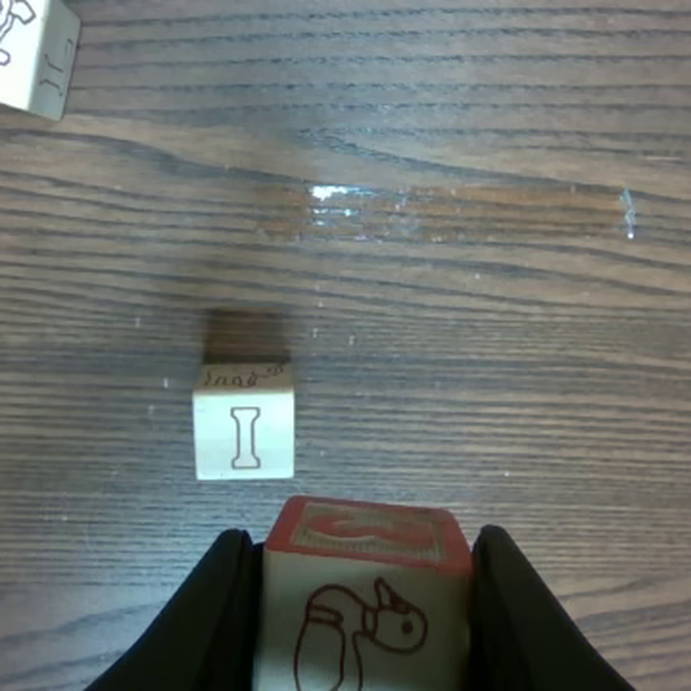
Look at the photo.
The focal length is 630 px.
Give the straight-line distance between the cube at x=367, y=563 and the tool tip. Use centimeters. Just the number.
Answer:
1.5
